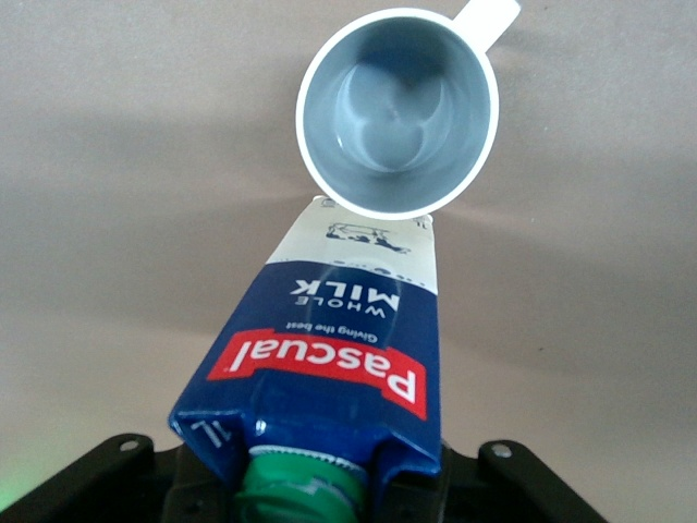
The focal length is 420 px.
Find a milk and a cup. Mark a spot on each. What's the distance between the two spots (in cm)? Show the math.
Milk: at (339, 348), depth ≈ 10.8 cm
Cup: at (396, 109), depth ≈ 24.6 cm
Offset in the image plane ≈ 11.6 cm
Depth offset = 24.6 − 10.8 = 13.8 cm
Straight-line distance = √(offset in the image plane² + depth offset²) = √(11.6² + 13.8²) = 18.0 cm
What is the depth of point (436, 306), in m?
0.14
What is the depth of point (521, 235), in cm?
27.4
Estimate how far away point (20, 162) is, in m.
0.29
